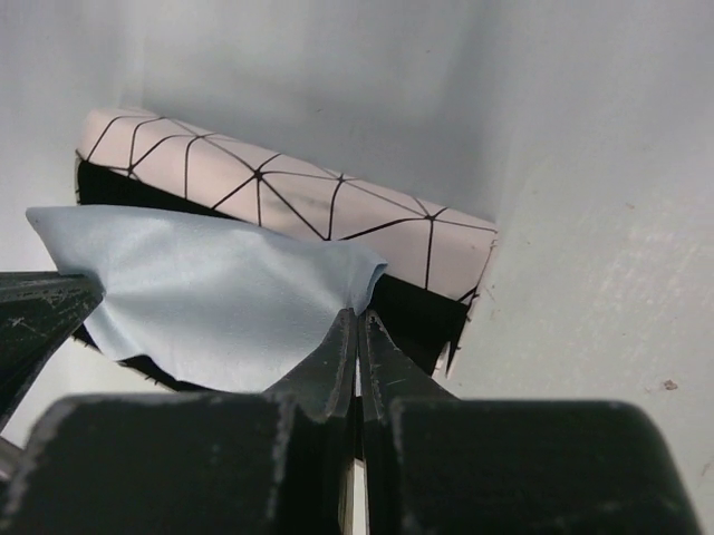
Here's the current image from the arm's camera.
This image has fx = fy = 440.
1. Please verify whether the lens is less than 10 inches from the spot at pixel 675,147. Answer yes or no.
yes
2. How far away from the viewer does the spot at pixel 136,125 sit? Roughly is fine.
around 6 inches
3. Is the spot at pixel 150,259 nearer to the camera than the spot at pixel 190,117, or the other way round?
the spot at pixel 150,259
